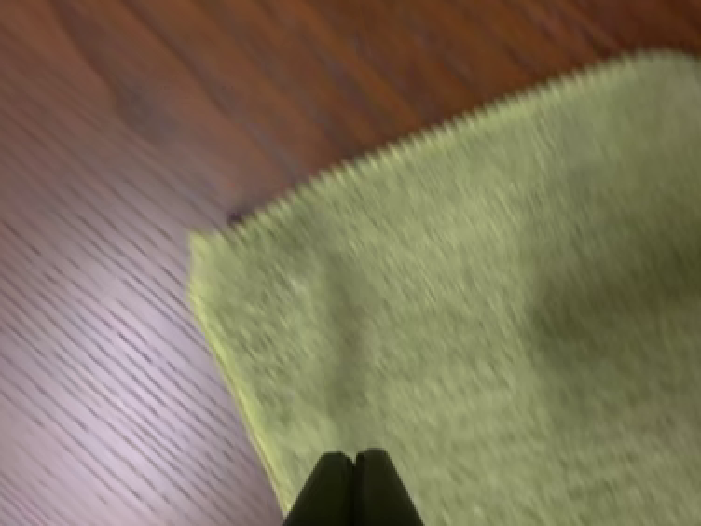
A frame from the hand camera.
How much distance separates the camera from pixel (274, 234)? Give it in metres.
0.17
does pixel (84, 73) sit further than 0.09 m away from the lens
Yes.
Need depth of pixel (364, 127) from the camera. Give it in metres.
0.16
Estimate how far from the lens pixel (260, 181) is. Give it in metres.
0.17
